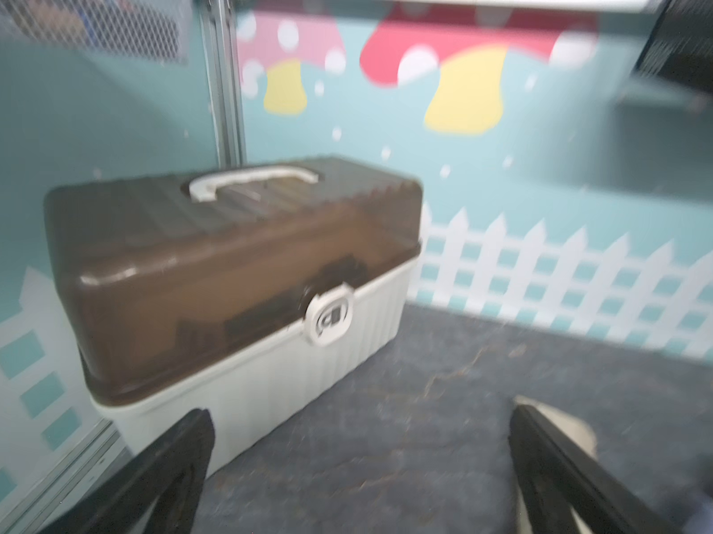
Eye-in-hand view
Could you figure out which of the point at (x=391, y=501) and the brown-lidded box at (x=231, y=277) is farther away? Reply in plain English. The point at (x=391, y=501) lies farther out.
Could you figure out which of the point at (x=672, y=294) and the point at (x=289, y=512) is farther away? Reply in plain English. The point at (x=672, y=294) lies farther out.
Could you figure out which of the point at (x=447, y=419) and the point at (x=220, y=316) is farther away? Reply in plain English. The point at (x=447, y=419) lies farther out.
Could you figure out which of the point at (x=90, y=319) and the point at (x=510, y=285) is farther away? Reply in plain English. The point at (x=510, y=285) lies farther out.
